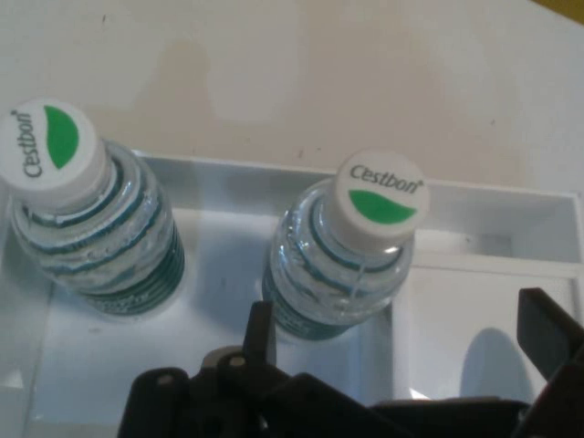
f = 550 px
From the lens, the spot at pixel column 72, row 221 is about one hundred eighty-eight millimetres away.
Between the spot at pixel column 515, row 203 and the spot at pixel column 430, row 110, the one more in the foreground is the spot at pixel column 515, row 203.
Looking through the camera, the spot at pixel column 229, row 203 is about three hundred fifty-three millimetres away.
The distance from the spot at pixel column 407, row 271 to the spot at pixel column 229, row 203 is one hundred sixty-one millimetres.
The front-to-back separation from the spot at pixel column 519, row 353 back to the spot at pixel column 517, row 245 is eighty-eight millimetres.
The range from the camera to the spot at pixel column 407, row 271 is two hundred twenty millimetres.
